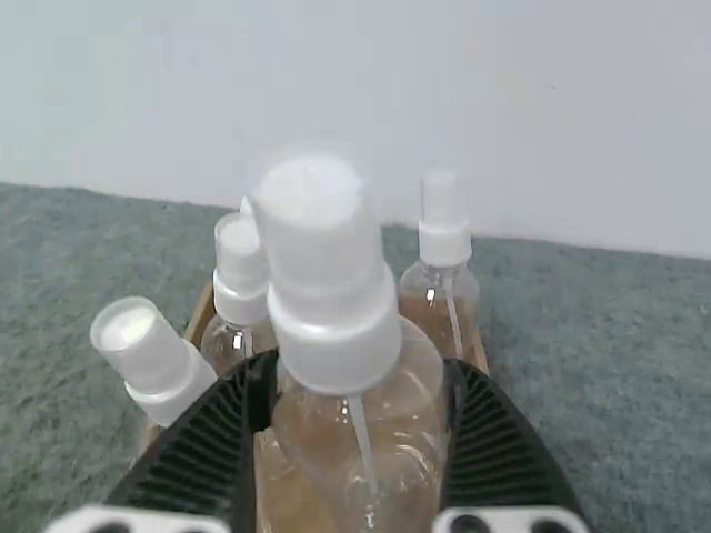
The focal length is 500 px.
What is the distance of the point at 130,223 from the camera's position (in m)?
0.41

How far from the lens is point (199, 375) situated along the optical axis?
149mm

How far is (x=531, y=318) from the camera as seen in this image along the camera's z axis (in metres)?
0.34

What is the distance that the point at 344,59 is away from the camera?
354mm

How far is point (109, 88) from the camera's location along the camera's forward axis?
15.93 inches

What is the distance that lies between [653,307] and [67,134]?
0.49 metres

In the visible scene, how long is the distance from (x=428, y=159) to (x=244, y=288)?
0.25m

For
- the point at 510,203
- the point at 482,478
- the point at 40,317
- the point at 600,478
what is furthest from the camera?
the point at 510,203

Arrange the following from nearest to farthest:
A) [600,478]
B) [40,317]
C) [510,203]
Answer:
1. [600,478]
2. [40,317]
3. [510,203]

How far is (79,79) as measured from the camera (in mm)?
404

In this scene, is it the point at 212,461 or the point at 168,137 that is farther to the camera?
the point at 168,137

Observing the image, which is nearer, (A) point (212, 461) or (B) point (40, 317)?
(A) point (212, 461)

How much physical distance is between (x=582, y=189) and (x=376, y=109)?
167 mm

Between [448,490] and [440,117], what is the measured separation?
0.32 meters

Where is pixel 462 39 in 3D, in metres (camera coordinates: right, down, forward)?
(0.063, -0.149, 0.328)

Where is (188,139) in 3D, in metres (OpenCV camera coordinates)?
(-0.149, -0.108, 0.421)

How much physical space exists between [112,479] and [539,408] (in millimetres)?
227

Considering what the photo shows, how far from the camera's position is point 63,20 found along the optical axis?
37.8 cm

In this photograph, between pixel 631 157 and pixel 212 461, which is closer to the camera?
pixel 212 461

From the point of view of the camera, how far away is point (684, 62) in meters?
0.31

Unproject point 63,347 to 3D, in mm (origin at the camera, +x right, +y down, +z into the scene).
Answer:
(-185, 48, 307)

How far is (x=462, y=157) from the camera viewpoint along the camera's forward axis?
0.38m
